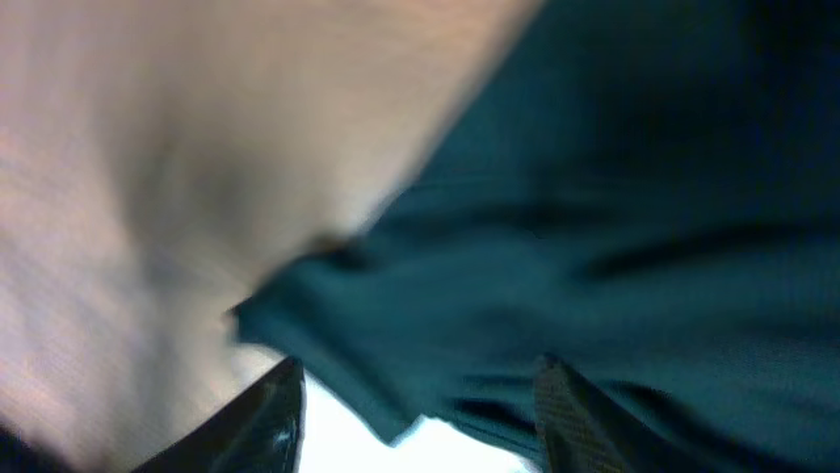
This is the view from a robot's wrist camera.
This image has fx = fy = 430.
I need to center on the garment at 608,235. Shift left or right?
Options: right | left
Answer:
right
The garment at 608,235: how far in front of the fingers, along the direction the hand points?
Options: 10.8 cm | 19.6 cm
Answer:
10.8 cm
